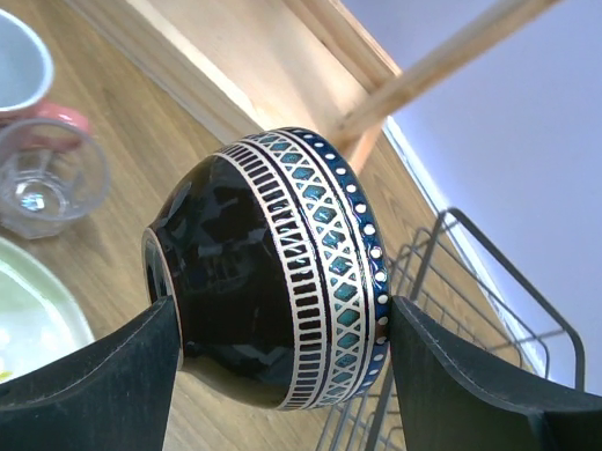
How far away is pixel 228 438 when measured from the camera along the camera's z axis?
34.6 cm

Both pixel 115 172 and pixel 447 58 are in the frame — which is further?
pixel 447 58

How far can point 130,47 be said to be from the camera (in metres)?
0.395

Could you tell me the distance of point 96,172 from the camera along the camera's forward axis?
0.981 feet

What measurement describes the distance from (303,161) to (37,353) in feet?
0.667

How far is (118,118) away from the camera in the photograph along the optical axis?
15.03 inches

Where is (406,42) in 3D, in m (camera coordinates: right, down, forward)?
(0.130, -0.224, 0.564)

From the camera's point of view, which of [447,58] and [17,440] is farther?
[447,58]

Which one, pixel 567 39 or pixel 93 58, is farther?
pixel 567 39

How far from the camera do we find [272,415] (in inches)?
14.74

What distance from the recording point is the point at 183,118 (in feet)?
1.376

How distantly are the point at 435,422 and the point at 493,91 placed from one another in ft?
1.708

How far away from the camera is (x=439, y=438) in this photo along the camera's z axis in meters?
0.089

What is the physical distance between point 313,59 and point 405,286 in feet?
0.947

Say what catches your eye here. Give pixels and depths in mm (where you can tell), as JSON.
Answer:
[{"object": "clear glass", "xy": [44, 176]}, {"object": "dark bowl", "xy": [278, 268], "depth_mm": 133}]

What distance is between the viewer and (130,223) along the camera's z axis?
35.8 cm

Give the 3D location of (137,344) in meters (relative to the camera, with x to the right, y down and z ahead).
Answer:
(-0.038, 0.027, 0.103)

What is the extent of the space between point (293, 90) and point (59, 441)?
47.9cm
